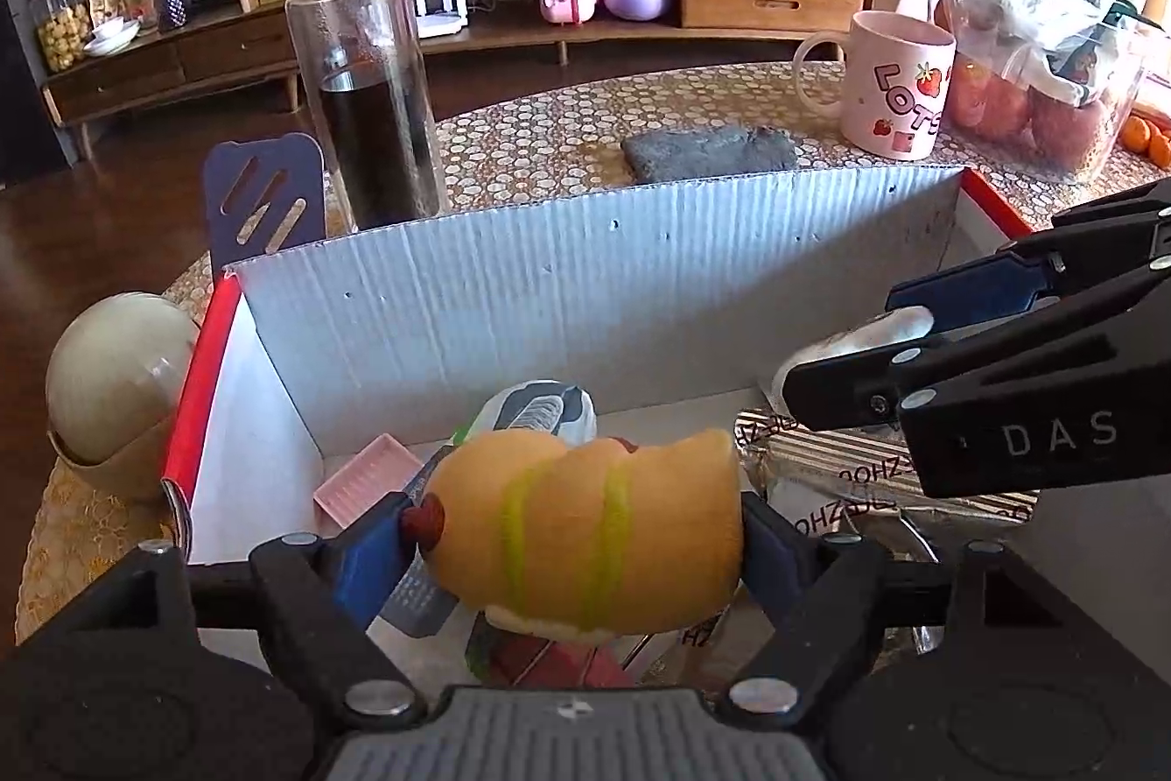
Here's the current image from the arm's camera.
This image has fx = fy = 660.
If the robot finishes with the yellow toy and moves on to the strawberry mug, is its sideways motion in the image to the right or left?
Right
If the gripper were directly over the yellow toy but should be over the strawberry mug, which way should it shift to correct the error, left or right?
Right
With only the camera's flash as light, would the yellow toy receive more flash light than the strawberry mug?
Yes
